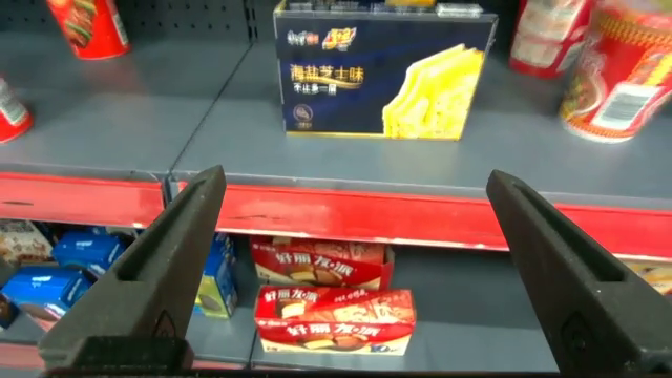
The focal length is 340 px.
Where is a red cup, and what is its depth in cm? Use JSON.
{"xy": [87, 17], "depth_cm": 39.8}
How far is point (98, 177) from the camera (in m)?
0.284
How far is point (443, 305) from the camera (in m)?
0.631
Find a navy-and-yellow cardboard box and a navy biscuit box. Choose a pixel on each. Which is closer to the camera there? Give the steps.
Navy-and-yellow cardboard box: pixel (381, 62), depth: about 28.0 cm
Navy biscuit box: pixel (45, 289), depth: about 50.5 cm
Depths: 28.0 < 50.5
Closer to the camera: navy-and-yellow cardboard box
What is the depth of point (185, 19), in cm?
47.4
